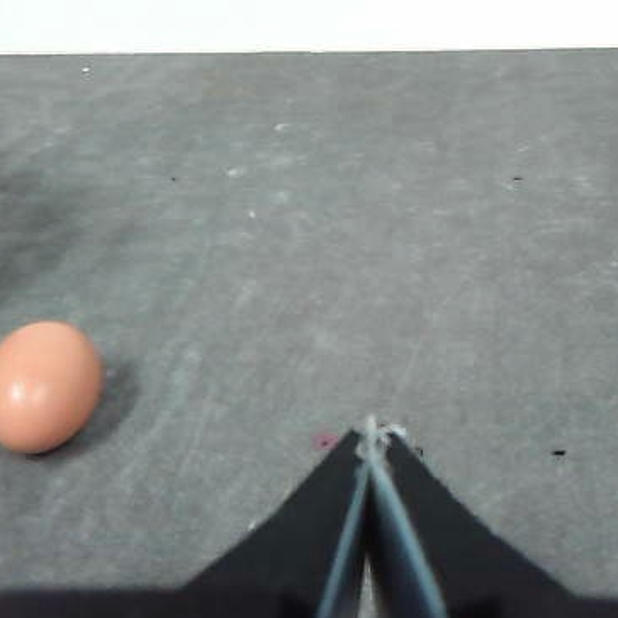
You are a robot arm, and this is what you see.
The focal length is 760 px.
(1) Does aligning the hand with the egg near (38,389) involve moving right? Write 1 for yes and 0 for no.
Solution: 0
(2) Tell me how far into the scene the egg near (38,389) sits, measured from the camera. Give it in cm.
Solution: ~27.8 centimetres.
